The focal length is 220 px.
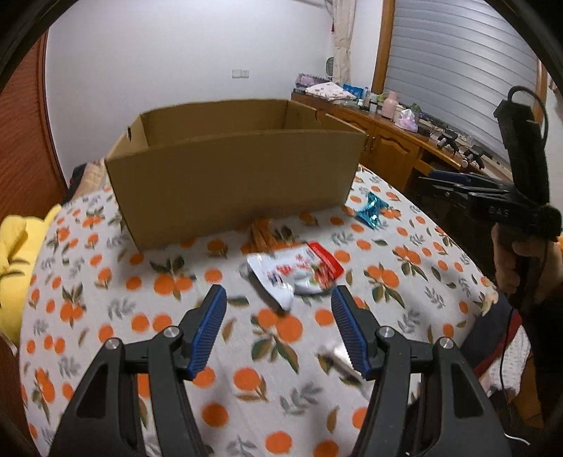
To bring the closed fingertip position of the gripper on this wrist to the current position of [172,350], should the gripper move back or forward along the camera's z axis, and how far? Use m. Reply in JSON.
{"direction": "back", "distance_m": 0.065}

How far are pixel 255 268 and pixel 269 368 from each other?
0.095 meters

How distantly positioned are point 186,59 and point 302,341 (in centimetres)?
213.5

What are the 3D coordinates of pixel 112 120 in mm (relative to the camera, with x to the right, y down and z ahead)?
(-1487, -1006, 1288)

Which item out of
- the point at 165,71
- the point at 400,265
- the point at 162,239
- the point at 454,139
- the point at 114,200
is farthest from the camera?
the point at 165,71

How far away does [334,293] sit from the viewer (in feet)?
0.369

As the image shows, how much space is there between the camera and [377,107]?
1503mm

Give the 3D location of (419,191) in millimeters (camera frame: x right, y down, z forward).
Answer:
(137, -42, 177)

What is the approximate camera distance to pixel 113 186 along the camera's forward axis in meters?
0.156

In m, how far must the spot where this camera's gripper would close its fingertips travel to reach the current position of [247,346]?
0.075

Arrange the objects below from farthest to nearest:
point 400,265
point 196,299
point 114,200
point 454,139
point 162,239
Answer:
point 454,139
point 114,200
point 400,265
point 162,239
point 196,299

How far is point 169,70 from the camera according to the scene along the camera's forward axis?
4.244 feet

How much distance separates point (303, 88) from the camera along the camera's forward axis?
1829mm

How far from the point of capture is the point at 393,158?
124.6 centimetres

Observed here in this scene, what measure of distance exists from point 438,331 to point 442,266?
11.5cm

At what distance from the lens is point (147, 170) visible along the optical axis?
0.540 feet

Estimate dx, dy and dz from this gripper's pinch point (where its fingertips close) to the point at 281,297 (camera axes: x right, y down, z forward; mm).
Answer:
(2, 22, 57)

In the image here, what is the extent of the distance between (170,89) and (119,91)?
49.5 centimetres

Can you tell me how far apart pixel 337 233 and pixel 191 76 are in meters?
2.010

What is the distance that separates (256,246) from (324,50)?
8.538ft

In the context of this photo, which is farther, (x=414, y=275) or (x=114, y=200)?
(x=114, y=200)

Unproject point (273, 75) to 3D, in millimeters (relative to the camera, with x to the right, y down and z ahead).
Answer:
(-55, -1612, 1777)

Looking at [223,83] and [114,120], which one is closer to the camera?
[114,120]

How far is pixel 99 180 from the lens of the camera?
2.389ft

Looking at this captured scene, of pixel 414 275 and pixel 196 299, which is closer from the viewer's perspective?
pixel 196 299

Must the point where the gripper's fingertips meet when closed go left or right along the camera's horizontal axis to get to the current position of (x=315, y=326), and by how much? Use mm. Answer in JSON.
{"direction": "right", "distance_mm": 33}

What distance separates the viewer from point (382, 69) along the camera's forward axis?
136.5cm
